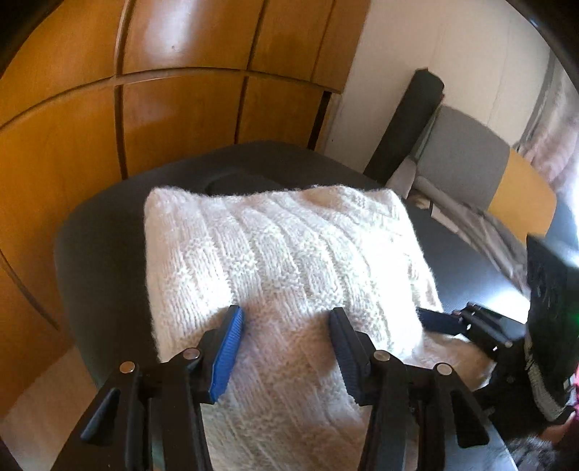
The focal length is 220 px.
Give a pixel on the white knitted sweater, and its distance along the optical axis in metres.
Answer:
(282, 275), 0.132 metres

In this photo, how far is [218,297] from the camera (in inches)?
4.77

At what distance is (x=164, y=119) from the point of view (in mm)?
446

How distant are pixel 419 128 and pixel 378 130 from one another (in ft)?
1.185

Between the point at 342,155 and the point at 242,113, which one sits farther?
the point at 342,155

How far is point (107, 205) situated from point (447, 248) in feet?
1.964

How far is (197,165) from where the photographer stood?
376 mm

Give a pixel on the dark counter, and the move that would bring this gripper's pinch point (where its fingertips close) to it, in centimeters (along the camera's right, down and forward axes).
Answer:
(94, 254), offset (-23.3, -3.2, 7.0)

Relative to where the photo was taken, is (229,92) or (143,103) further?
(229,92)

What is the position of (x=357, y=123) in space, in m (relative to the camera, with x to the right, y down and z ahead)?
(0.444, -0.776, 1.134)

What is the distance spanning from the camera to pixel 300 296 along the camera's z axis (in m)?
0.127

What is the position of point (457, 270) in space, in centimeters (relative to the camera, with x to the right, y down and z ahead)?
(30.7, 3.3, 30.6)

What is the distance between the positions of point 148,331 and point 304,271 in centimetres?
14.5

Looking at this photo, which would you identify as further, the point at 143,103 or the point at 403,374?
the point at 143,103

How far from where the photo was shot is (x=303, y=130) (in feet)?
3.141

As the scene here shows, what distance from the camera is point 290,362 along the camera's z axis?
4.22 inches

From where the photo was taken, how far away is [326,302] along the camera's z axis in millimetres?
128

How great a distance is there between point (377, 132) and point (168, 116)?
1125mm

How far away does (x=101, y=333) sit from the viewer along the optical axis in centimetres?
14.4

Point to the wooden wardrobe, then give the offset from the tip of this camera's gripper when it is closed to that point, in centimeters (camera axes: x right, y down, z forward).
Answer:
[144, 108], offset (-33.9, -38.1, 24.8)
